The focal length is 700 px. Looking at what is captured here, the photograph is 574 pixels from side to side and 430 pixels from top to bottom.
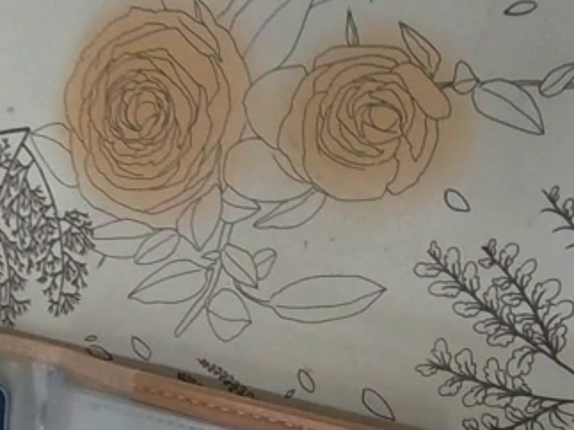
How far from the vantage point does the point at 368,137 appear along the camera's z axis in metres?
0.122

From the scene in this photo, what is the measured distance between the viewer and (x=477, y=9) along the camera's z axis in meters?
0.116

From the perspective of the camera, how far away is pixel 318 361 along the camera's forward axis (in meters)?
0.125

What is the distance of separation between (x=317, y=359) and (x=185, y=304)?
0.028m

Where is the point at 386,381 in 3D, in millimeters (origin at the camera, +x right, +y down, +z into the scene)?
(17, 29, 121)

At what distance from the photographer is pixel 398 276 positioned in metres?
0.120

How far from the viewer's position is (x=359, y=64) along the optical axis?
0.122m

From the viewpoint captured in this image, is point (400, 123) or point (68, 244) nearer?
point (400, 123)

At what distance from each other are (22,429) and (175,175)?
0.215ft

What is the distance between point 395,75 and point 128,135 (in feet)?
0.169

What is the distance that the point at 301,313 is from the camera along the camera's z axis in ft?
0.412

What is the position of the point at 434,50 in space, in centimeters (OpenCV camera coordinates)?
(2.3, -2.6, 11.8)

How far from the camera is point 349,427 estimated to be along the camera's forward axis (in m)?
0.120

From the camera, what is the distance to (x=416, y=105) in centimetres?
11.9

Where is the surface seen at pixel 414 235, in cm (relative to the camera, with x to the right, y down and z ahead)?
(2.1, 0.4, 11.9)

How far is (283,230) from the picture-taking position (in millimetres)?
127

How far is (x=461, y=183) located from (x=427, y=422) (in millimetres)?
40

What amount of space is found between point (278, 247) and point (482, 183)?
36 millimetres

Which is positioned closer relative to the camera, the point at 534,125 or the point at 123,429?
the point at 534,125

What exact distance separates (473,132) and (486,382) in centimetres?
4.0

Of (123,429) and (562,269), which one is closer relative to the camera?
(562,269)
